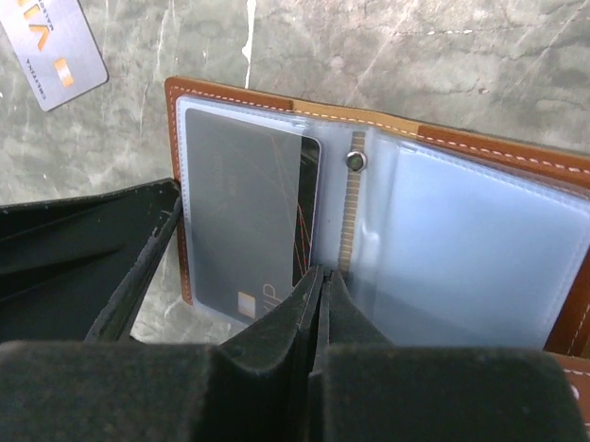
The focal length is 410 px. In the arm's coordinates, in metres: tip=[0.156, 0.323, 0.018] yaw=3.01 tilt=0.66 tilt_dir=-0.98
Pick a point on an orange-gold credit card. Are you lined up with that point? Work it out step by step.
Orange-gold credit card: pixel (46, 27)
Where the gripper would land if it went straight down: (334, 266)
Error right in the image ≈ -0.136 m
Error up in the image ≈ 0.086 m
Image right, in the arm's axes = (cos(yaw), sin(yaw)) = (cos(3.01), sin(3.01)) = (-0.991, 0.131)
Image up, in the arm's axes = (-sin(yaw), cos(yaw)) = (-0.131, -0.991)
Move = error right × image right + error up × image up = -0.136 × (-0.991, 0.131) + 0.086 × (-0.131, -0.991) = (0.124, -0.103) m
New position = tip + move = (0.156, 0.323) + (0.124, -0.103) = (0.280, 0.220) m
Distance to move = √(0.124² + (-0.103)²) = 0.161 m
Lined up (within 0.02 m)? 0.161 ≥ 0.02, so no
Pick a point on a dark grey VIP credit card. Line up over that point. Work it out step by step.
Dark grey VIP credit card: pixel (252, 162)
Where the gripper would land if it went straight down: (334, 266)
Error right in the image ≈ -0.024 m
Error up in the image ≈ 0.040 m
Image right, in the arm's axes = (cos(yaw), sin(yaw)) = (cos(3.01), sin(3.01)) = (-0.991, 0.131)
Image up, in the arm's axes = (-sin(yaw), cos(yaw)) = (-0.131, -0.991)
Move = error right × image right + error up × image up = -0.024 × (-0.991, 0.131) + 0.040 × (-0.131, -0.991) = (0.019, -0.043) m
New position = tip + move = (0.156, 0.323) + (0.019, -0.043) = (0.175, 0.280) m
Distance to move = √(0.019² + (-0.043)²) = 0.047 m
Lined up before moving (within 0.02 m)? 0.047 ≥ 0.02, so no
